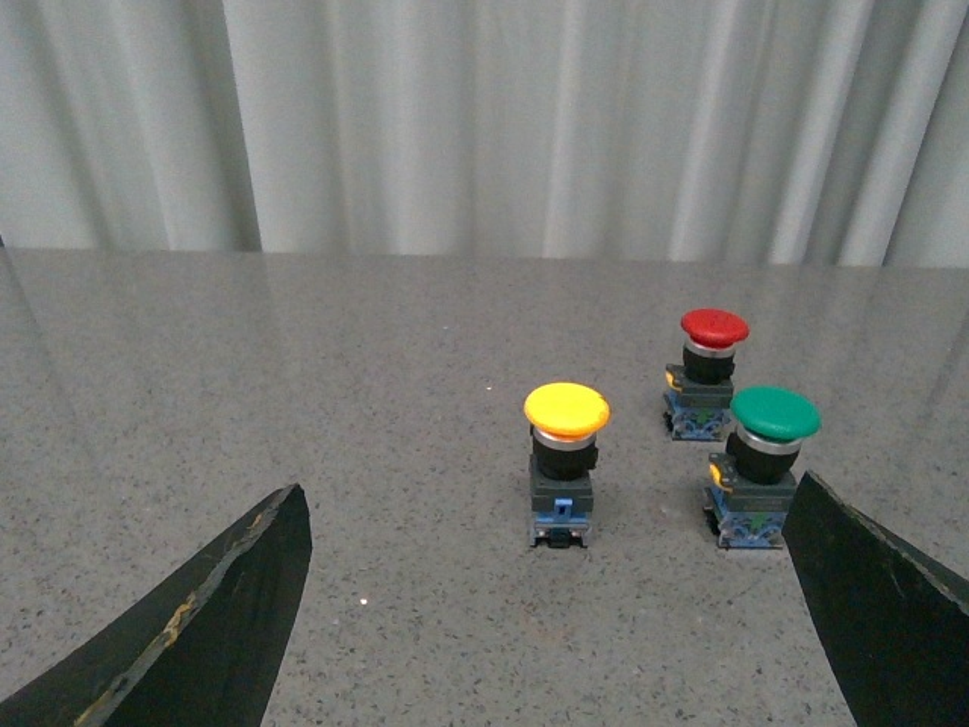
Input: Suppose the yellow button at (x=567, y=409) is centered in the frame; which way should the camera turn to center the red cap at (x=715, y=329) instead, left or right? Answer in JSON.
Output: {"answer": "right"}
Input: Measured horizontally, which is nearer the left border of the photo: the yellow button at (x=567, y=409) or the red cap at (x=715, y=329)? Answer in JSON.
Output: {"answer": "the yellow button"}
